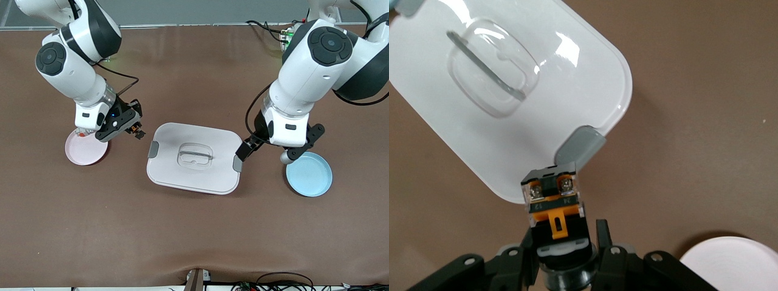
Find the distance between the grey latch seen at x=582, y=144 and the camera. No need to be exact. 0.27 metres or so.
Which of the spot at pixel x=516, y=247 or the spot at pixel x=723, y=126 is the shorter distance from the camera? That's the spot at pixel x=516, y=247.
Can you tell me which is farther away, the spot at pixel x=621, y=221 or the spot at pixel x=416, y=89? It's the spot at pixel x=621, y=221.
Which is at less depth: the spot at pixel x=415, y=201 or the spot at pixel x=595, y=252? It's the spot at pixel x=595, y=252.
what is distance between the spot at pixel x=723, y=126 and the grey latch seen at x=582, y=144
No need to be exact. 0.26 metres
